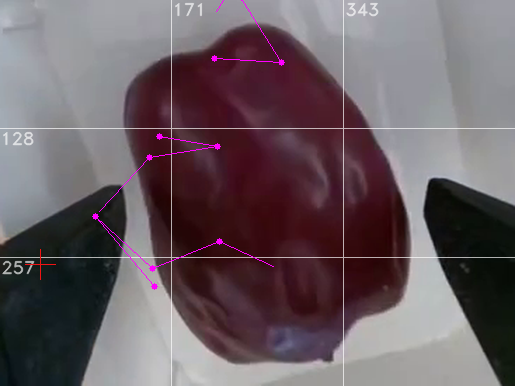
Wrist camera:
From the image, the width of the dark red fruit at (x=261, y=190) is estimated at 6.0 cm.
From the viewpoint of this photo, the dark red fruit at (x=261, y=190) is 9.9 cm away.
